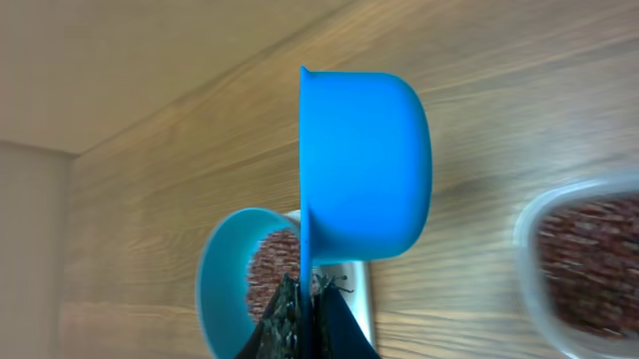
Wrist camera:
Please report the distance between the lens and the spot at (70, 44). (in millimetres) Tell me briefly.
Roughly 445 millimetres.

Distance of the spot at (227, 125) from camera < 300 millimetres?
No

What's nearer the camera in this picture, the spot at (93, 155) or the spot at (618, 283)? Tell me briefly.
The spot at (618, 283) is closer.

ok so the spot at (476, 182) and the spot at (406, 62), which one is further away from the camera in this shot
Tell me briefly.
I think the spot at (406, 62).

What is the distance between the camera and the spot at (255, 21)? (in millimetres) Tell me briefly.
Its depth is about 434 millimetres.

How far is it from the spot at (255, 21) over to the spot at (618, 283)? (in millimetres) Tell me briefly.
Around 456 millimetres, point to point.

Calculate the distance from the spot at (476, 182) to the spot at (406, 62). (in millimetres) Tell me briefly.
~154 millimetres

